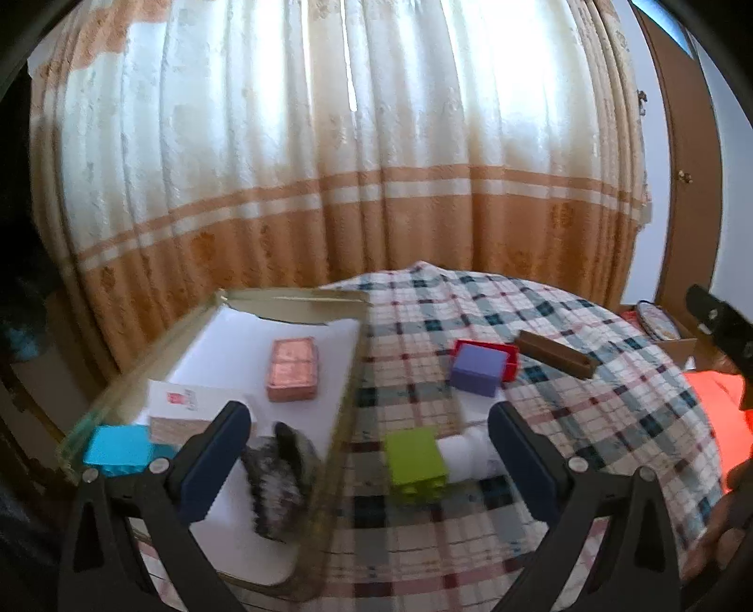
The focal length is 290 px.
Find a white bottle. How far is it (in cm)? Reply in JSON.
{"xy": [470, 456], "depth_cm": 15.1}
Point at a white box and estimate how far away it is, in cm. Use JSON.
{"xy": [188, 404], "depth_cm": 15.9}
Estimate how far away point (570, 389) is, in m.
0.21
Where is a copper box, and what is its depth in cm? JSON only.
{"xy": [292, 362], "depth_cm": 24.9}
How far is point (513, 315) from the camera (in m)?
0.34
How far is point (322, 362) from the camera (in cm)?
27.3
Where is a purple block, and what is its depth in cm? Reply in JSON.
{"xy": [478, 370], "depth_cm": 20.0}
